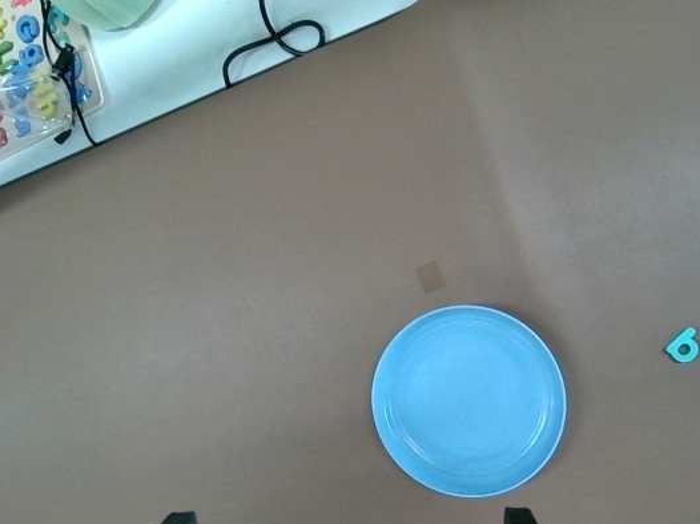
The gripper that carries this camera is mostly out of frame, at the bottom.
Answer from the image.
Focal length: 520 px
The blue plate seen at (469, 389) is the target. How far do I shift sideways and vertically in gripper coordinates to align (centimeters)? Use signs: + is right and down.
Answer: [9.7, 3.8]
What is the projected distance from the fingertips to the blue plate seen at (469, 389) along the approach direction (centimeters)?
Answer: 37.8
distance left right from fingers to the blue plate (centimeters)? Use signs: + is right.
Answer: 9.7
